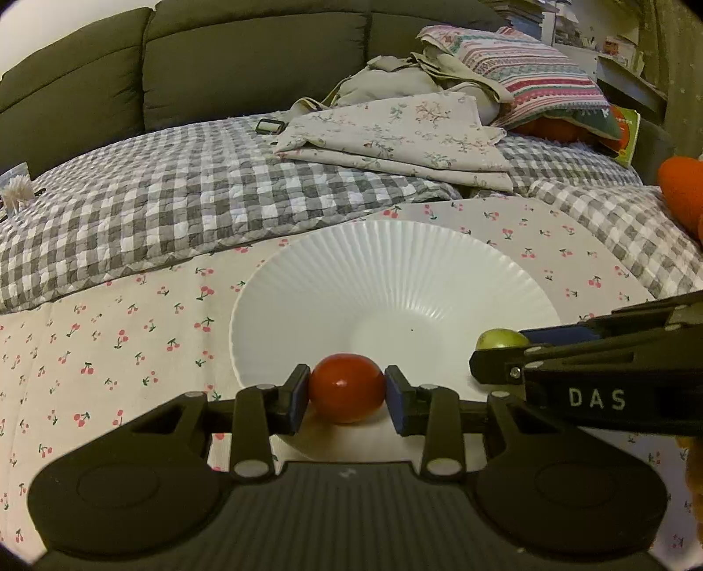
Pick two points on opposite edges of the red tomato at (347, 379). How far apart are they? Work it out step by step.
True span ≈ 3.2 cm
Edges: (347, 353), (347, 424)
Span in pixels = 424 - 353 = 71 px
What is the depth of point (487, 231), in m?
0.323
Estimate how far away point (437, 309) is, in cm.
24.2
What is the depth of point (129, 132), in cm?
60.9
